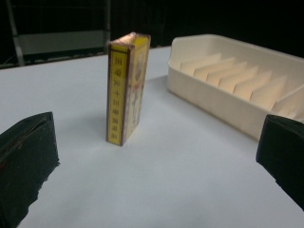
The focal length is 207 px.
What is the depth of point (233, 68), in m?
0.365
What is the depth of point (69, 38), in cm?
180.1
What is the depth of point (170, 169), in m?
0.230
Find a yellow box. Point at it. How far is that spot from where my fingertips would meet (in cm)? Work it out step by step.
Where the fingertips would meet: at (155, 127), depth: about 11.4 cm
Yellow box: at (127, 87), depth: about 21.2 cm
Ahead = object depth - fingertip depth = 21.2 - 11.4 = 9.8 cm
Right of the fingertips: about -2.0 cm
Down from the fingertips: about -3.4 cm
Distance = sqrt(ahead^2 + right^2 + down^2) = sqrt(9.8^2 + (-2.0)^2 + (-3.4)^2) = 10.6 cm
